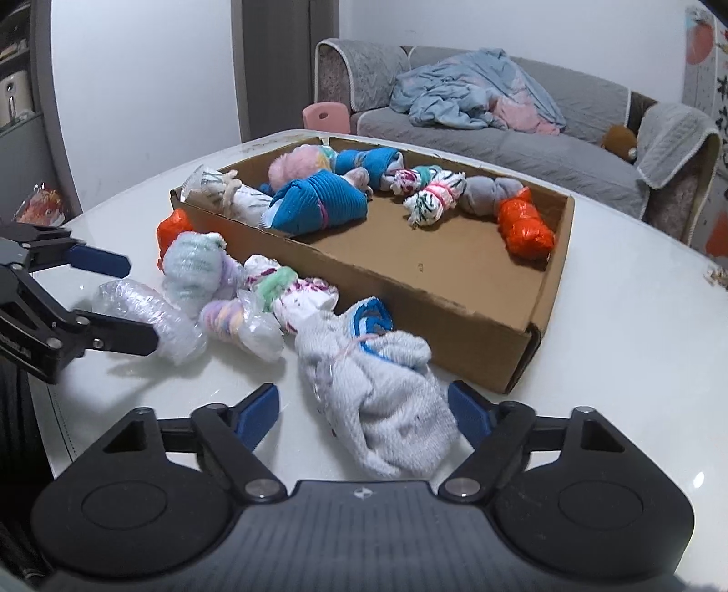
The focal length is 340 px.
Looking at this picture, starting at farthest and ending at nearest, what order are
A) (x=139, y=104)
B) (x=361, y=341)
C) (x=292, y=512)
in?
(x=139, y=104) → (x=361, y=341) → (x=292, y=512)

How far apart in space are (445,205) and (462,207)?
3.4 cm

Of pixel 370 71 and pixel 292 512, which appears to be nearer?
pixel 292 512

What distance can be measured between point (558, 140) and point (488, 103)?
1.046 feet

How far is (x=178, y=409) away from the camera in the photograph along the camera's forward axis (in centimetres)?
15.9

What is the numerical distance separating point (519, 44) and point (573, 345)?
1.786m

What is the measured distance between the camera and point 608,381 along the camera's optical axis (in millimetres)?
167

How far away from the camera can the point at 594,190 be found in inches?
33.94

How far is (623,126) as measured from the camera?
97.2 cm

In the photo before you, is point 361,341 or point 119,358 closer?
point 361,341

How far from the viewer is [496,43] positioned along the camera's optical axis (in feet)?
3.976

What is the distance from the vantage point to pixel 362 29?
1525 mm

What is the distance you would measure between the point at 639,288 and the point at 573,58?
5.334ft

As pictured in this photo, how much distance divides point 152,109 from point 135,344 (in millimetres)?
1382

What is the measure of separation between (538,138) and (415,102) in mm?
507

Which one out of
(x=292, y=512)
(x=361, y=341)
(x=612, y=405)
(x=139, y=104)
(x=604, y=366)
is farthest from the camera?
(x=139, y=104)

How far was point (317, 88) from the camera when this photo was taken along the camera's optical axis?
1.256m

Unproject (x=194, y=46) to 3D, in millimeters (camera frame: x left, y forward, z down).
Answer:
(703, 968, -1132)

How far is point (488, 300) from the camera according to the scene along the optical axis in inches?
8.60

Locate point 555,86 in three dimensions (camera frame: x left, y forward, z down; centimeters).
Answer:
(-91.4, 112.1, -105.8)

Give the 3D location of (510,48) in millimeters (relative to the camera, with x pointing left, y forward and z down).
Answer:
(-754, 1187, -1331)

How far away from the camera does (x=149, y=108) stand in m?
0.972

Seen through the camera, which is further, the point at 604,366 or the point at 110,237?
the point at 110,237
